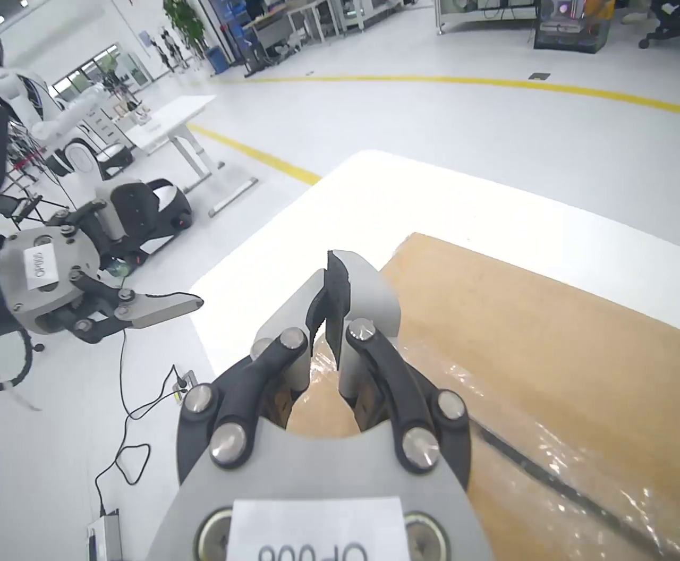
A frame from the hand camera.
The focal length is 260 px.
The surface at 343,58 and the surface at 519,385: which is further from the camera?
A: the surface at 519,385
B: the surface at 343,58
B

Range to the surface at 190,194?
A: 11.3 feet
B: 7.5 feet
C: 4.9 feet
B

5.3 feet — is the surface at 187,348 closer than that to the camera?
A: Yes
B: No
A

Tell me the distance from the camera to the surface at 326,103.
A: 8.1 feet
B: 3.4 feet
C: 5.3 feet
A

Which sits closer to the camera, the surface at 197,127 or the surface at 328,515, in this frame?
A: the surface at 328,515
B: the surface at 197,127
A

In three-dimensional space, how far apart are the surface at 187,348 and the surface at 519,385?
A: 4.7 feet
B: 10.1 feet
A

